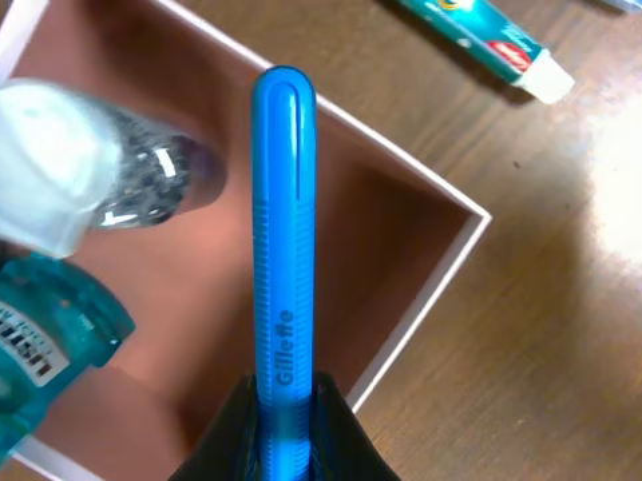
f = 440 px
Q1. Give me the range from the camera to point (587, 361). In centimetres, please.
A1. approximately 27.8 centimetres

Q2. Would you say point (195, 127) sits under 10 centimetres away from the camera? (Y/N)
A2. N

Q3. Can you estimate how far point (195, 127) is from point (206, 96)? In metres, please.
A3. approximately 0.018 metres

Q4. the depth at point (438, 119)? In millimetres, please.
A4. approximately 253 millimetres

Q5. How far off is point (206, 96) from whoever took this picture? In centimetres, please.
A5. approximately 24.3 centimetres

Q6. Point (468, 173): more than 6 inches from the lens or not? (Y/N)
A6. Y

